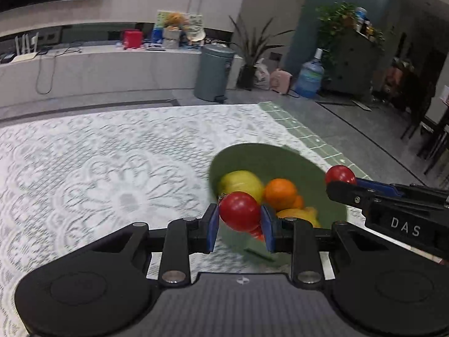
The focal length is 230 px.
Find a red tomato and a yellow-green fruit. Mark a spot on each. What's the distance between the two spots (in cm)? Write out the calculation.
Red tomato: at (238, 208), depth ≈ 14.8 cm
Yellow-green fruit: at (241, 180), depth ≈ 31.7 cm
Difference across the image ≈ 0.2 cm
Depth difference = 31.7 − 14.8 = 16.9 cm
Straight-line distance = √(difference across the image² + depth difference²) = √(0.2² + 16.9²) = 16.9 cm
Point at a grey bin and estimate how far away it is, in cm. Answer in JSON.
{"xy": [216, 60], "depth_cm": 155.9}
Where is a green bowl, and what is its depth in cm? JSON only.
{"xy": [269, 162], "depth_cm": 38.4}
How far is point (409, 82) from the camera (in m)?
4.047
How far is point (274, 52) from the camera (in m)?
2.375
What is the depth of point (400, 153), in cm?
204.1
